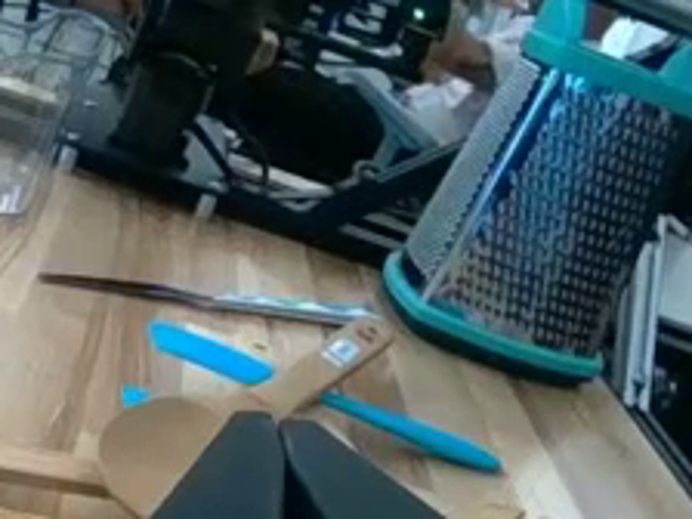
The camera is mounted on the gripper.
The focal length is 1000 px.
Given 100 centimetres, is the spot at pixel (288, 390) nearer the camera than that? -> Yes.
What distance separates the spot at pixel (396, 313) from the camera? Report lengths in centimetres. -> Approx. 70.5 centimetres.
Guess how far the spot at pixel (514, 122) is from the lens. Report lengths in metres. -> Approx. 0.670 metres.
